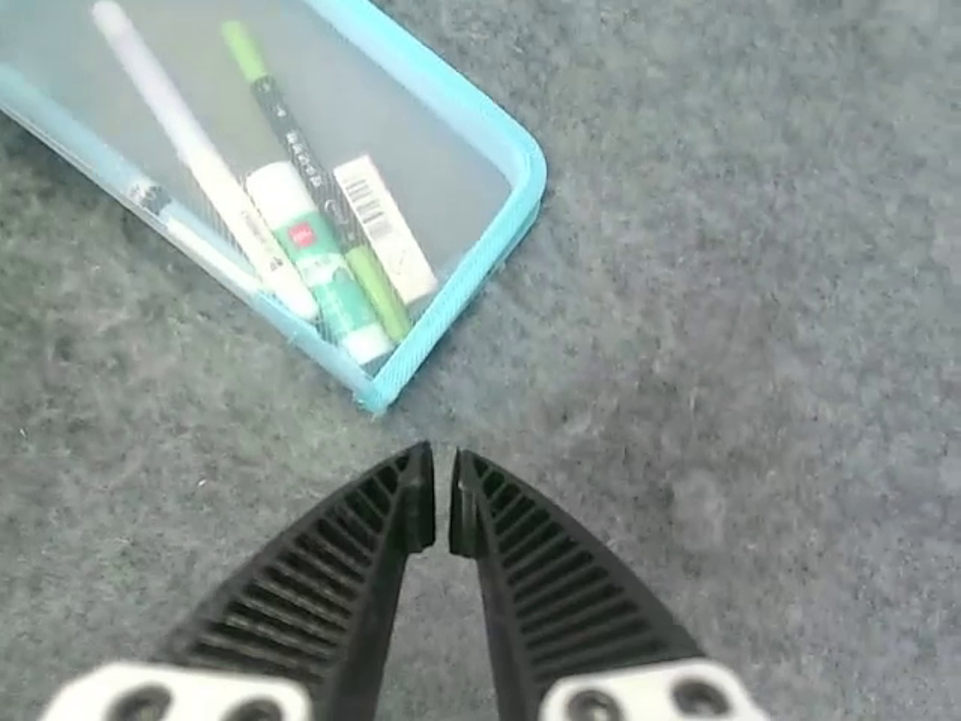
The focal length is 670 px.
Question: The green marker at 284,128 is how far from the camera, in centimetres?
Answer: About 27.3 centimetres.

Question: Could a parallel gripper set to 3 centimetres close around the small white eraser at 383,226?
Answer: Yep.

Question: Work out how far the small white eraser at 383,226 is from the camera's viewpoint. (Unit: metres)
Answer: Approximately 0.276 metres.

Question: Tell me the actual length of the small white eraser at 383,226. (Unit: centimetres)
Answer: Approximately 6.3 centimetres.

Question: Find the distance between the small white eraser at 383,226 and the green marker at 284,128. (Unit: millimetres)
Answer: Just about 55 millimetres.

